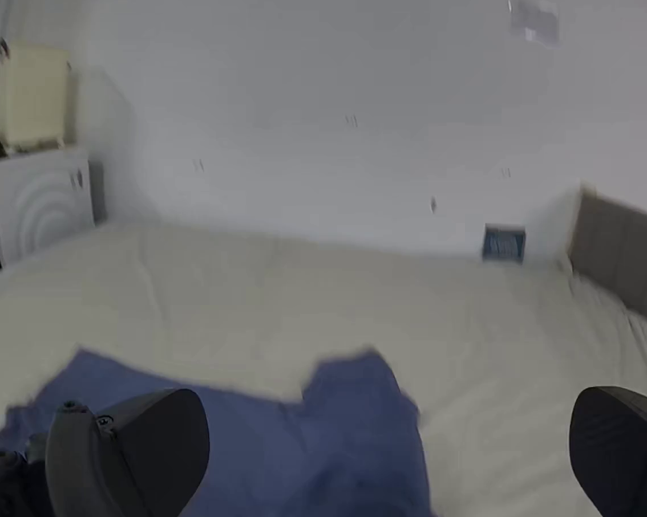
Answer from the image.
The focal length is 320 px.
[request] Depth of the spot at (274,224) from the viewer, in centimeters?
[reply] 130.5
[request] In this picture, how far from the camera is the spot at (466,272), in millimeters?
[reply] 960
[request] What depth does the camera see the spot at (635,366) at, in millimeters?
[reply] 424
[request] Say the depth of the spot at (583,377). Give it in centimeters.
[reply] 45.2
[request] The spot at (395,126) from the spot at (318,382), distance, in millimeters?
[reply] 925
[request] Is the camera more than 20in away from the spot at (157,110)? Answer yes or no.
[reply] Yes
